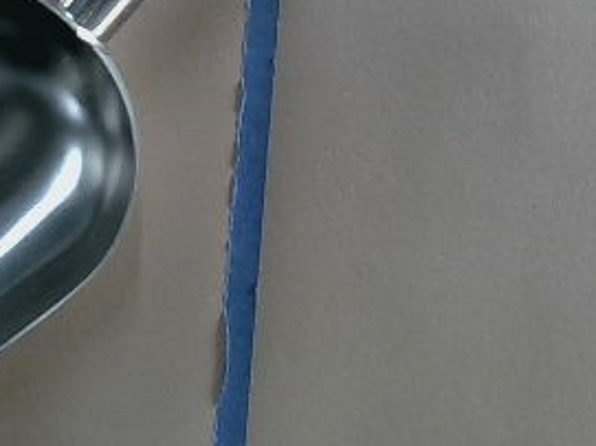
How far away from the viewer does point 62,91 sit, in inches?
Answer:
10.8 inches
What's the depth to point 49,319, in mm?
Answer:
311 millimetres
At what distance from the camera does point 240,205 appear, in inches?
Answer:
12.4 inches
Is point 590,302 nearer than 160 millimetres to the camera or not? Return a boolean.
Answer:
false
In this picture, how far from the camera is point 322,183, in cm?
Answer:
31.7 centimetres
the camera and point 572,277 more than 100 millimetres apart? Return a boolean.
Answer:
true
